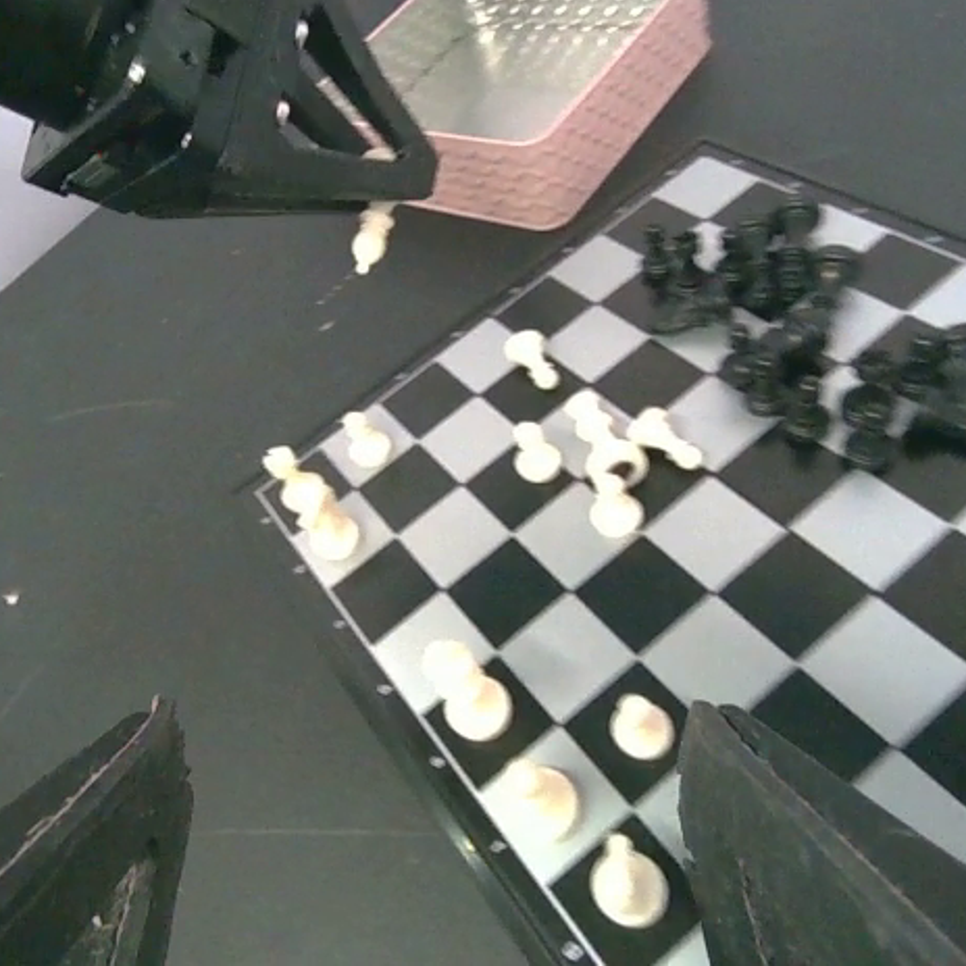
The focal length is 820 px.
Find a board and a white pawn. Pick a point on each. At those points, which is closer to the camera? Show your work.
Board: pixel (892, 617), depth ≈ 23.1 cm
White pawn: pixel (629, 887), depth ≈ 19.5 cm
Depths: 19.5 < 23.1
Answer: white pawn
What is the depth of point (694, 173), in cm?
37.0
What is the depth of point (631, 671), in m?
0.246
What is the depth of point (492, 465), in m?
0.310
